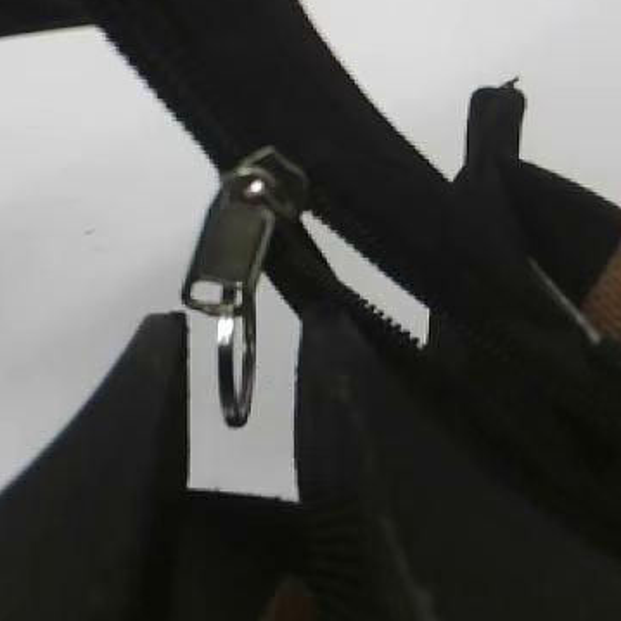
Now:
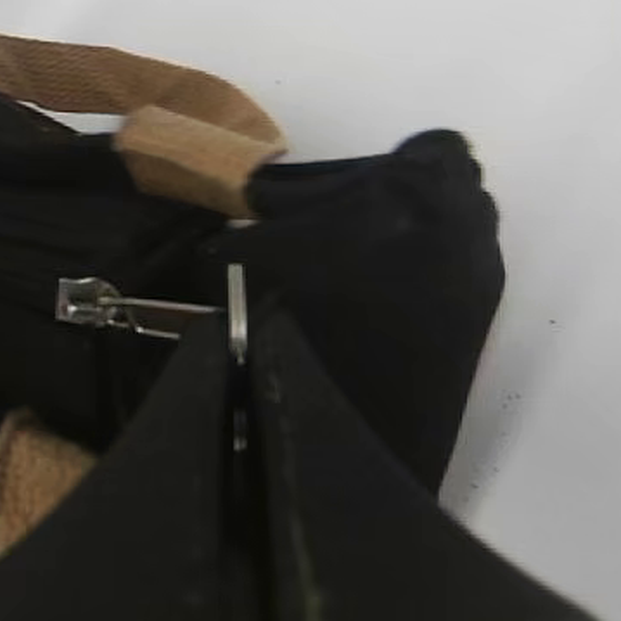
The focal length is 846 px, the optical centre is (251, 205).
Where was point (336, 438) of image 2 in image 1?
on the gripper
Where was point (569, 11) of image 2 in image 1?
out of view
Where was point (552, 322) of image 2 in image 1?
out of view
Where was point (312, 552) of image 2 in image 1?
on the gripper
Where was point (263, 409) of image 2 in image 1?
on the gripper
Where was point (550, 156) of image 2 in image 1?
out of view
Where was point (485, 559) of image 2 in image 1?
on the gripper
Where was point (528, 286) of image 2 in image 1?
out of view
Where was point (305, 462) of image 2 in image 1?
on the gripper
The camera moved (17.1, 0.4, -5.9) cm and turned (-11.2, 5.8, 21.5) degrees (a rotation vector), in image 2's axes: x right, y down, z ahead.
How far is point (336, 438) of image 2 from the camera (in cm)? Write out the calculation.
In image 1: it moves with the camera, so can't triangulate
Depth ≈ 8.5 cm
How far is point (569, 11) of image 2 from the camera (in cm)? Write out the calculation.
In image 1: out of view, so can't triangulate
Depth ≈ 34.4 cm
